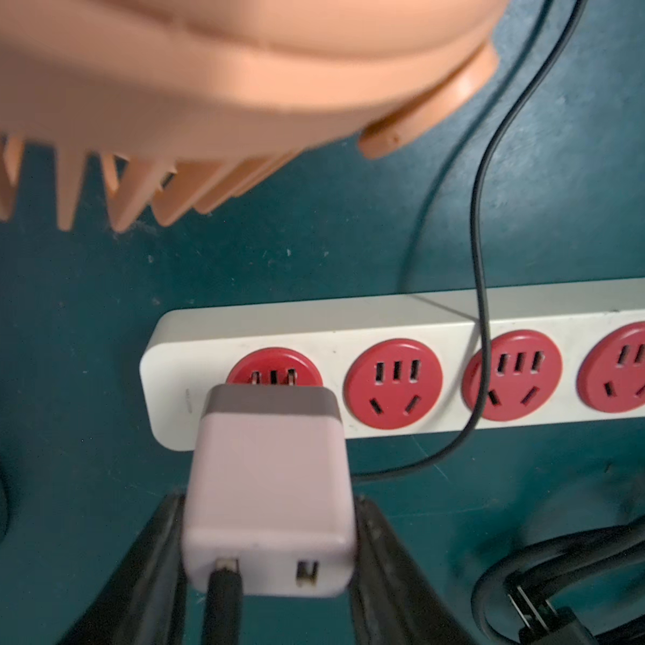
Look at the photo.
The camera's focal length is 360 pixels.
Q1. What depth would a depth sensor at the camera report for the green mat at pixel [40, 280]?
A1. Roughly 143 millimetres

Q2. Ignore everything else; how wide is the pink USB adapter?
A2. Roughly 39 millimetres

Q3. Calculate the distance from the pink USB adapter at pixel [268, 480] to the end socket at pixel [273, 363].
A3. Roughly 46 millimetres

